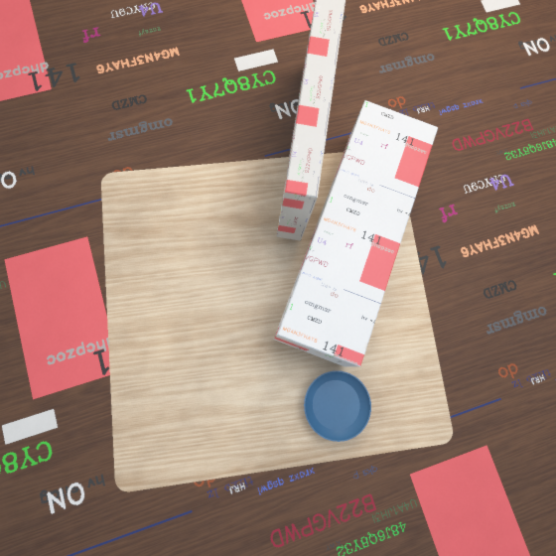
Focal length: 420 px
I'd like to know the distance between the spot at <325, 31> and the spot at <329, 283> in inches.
7.4

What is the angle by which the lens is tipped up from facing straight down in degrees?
12

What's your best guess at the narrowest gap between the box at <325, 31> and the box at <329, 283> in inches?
0.3

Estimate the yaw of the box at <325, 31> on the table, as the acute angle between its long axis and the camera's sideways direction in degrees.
81

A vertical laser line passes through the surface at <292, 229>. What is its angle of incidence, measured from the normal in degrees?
90

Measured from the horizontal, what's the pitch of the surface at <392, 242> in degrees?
0

